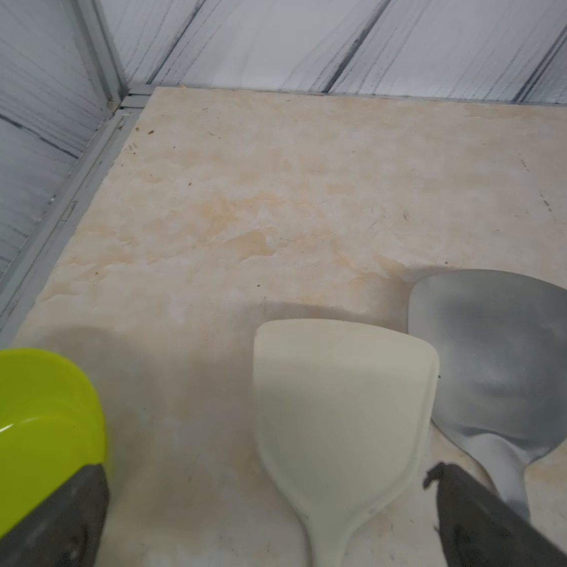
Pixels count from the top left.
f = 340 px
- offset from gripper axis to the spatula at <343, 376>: 0.04 m right and 0.03 m down.
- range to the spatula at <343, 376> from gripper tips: 0.09 m.
